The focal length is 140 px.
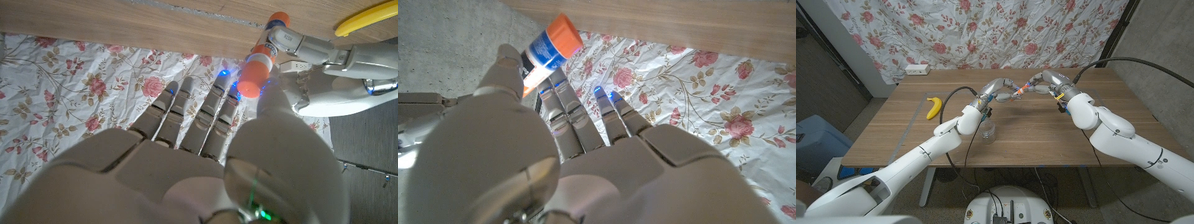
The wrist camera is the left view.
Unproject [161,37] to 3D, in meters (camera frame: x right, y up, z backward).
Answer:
(-0.137, 0.250, -0.475)

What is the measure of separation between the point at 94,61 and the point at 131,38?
16.1 centimetres

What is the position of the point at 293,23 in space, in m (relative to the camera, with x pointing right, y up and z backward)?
(0.274, 0.259, -0.417)

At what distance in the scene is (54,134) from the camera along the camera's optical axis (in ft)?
1.58

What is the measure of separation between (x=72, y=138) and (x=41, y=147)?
90 millimetres

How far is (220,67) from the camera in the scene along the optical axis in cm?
66.7

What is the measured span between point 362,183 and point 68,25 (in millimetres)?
2454

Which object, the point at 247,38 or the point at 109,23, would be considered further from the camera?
the point at 247,38

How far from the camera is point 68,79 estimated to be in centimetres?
48.5

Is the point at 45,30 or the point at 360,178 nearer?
the point at 45,30

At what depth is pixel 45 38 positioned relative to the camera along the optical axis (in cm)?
46.2

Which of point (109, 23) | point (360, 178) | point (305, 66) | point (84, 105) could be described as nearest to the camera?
point (109, 23)

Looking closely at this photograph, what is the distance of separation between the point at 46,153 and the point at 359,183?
245.6cm

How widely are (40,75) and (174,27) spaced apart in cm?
47.4

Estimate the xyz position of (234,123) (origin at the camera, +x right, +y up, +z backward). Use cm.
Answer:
(15.8, -2.9, -67.4)

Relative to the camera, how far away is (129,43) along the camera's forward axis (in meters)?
0.51

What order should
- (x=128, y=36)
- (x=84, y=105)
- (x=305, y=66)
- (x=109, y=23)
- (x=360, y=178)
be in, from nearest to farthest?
(x=109, y=23) → (x=128, y=36) → (x=84, y=105) → (x=305, y=66) → (x=360, y=178)

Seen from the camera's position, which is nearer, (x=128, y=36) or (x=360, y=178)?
(x=128, y=36)

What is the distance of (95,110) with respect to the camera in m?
0.51

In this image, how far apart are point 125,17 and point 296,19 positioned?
47.4 centimetres

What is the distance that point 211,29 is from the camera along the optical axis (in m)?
0.43

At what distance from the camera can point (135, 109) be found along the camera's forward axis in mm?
554

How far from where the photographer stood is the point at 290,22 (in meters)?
0.41
